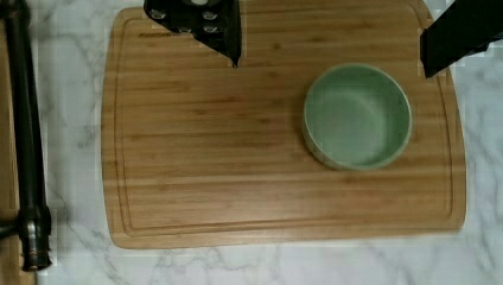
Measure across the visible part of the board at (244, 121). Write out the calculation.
Physical size ≈ 42.7 cm
Edges: (102, 129), (458, 111)
Size in the image = √((458 − 102)² + (129 − 111)²) = 356 px
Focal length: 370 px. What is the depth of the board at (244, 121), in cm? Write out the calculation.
Distance = focal length × physical size / size in the image = 370 × 42.7 / 356 = 44.4 cm
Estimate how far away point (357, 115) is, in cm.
43.7
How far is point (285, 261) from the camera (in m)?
0.415
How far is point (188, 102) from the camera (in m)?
0.434
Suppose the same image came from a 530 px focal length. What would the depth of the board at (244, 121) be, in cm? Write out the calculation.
Distance = focal length × physical size / size in the image = 530 × 42.7 / 356 = 63.6 cm
